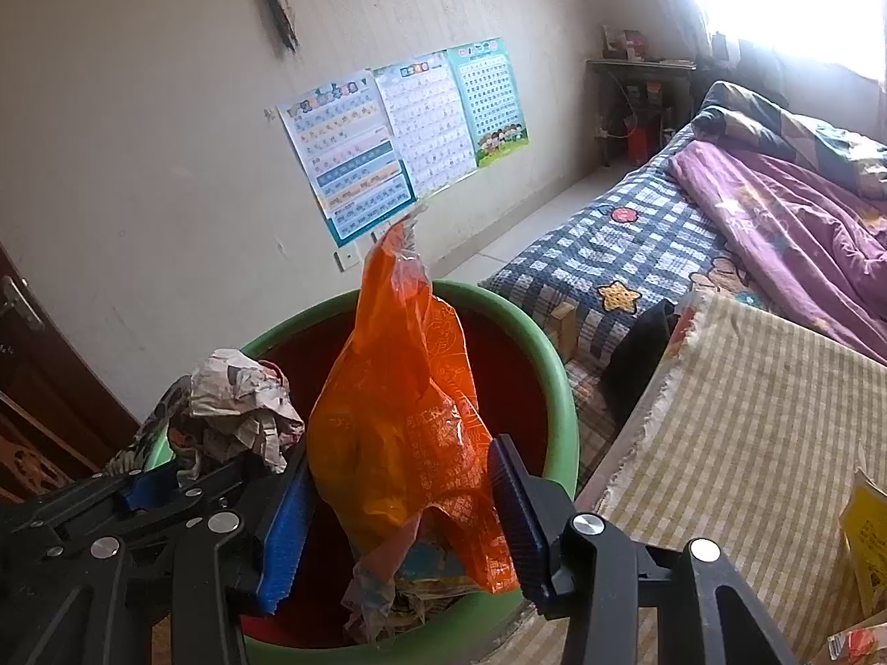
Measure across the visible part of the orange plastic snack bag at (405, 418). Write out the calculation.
Real size ≈ 5.0 cm
Edges: (307, 445), (477, 399)
Apparent size = sqrt((477 - 307)^2 + (445 - 399)^2) = 176 px
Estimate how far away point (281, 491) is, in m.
0.090
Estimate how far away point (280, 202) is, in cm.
130.6
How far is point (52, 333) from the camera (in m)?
0.898
